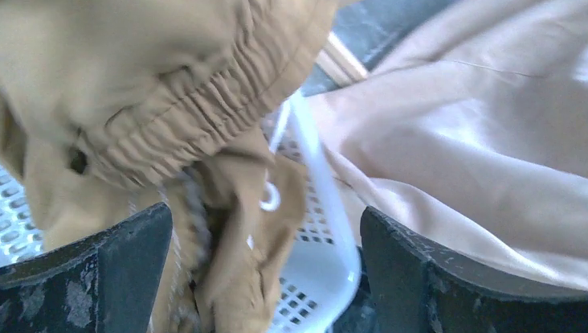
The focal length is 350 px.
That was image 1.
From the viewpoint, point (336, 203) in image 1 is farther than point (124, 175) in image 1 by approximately 5 inches.
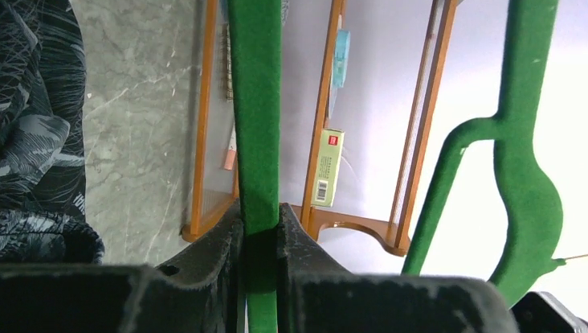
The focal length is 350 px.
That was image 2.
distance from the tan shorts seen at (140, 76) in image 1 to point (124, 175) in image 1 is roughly 2 inches
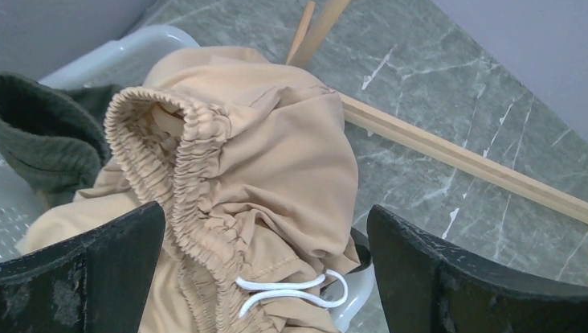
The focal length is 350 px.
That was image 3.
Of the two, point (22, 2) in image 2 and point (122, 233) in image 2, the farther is point (122, 233) in image 2.
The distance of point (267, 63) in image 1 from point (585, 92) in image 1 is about 9 inches.
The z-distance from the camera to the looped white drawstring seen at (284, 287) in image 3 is 10 inches.
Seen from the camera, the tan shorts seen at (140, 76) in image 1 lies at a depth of 6 inches.
